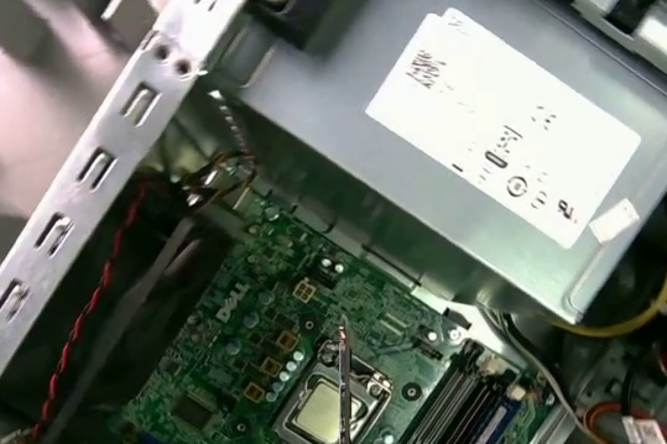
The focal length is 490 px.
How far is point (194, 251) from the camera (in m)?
0.222
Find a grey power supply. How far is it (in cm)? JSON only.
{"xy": [468, 155], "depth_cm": 15.4}
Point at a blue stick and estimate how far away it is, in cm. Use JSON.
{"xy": [480, 442], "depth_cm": 28.3}
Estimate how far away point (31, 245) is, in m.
0.136
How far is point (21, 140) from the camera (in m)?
0.295
